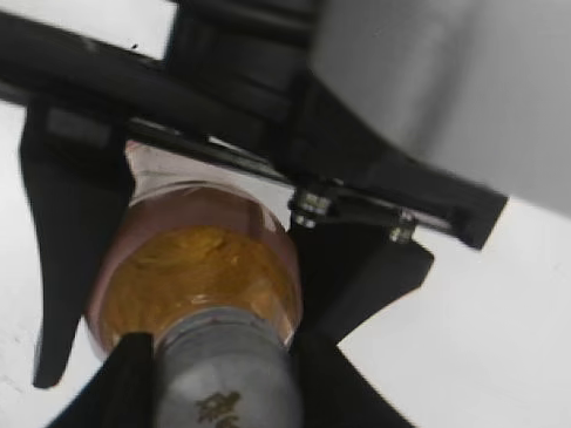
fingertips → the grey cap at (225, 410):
2 cm.
